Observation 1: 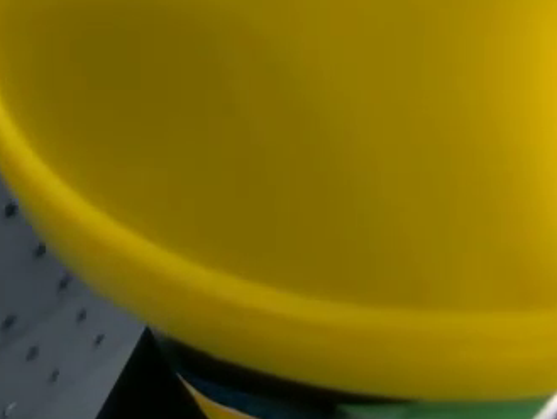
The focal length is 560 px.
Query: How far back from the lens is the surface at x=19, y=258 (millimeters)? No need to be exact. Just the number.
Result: 228
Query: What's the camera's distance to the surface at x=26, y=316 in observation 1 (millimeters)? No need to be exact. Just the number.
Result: 243
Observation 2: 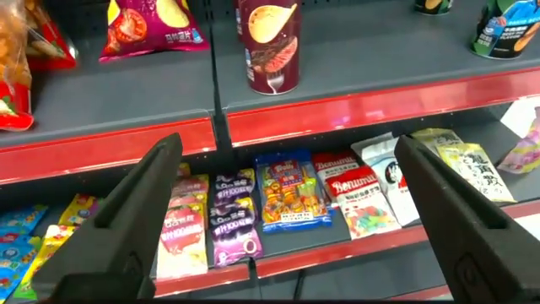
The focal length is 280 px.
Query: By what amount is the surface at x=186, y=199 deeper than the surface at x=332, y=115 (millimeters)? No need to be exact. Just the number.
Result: 358
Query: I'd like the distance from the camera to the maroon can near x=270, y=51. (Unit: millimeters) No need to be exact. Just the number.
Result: 294
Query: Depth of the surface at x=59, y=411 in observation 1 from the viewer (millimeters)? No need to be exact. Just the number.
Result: 265
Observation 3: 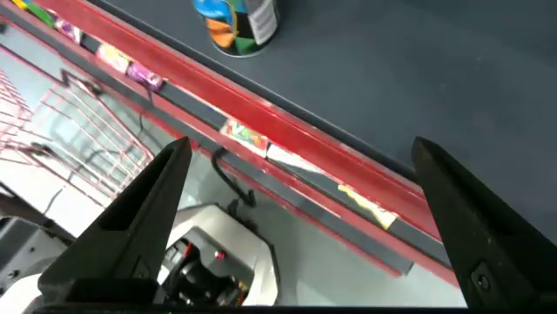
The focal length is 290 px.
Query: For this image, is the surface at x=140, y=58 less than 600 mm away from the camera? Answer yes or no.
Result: yes
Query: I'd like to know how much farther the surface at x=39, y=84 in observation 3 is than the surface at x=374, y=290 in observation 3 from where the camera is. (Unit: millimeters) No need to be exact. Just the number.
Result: 377
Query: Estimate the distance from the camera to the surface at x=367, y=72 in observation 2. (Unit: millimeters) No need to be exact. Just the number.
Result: 349
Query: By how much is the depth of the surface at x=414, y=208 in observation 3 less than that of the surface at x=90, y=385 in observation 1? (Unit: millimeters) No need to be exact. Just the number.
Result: 61
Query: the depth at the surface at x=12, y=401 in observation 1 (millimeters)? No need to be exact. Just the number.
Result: 257
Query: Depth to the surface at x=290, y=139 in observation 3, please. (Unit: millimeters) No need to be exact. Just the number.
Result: 241
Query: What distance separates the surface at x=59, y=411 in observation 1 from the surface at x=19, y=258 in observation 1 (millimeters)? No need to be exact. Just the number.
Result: 86
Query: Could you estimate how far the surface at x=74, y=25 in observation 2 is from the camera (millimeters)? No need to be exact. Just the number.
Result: 482
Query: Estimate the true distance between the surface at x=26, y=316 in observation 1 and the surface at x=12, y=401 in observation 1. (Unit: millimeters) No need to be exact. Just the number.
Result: 47
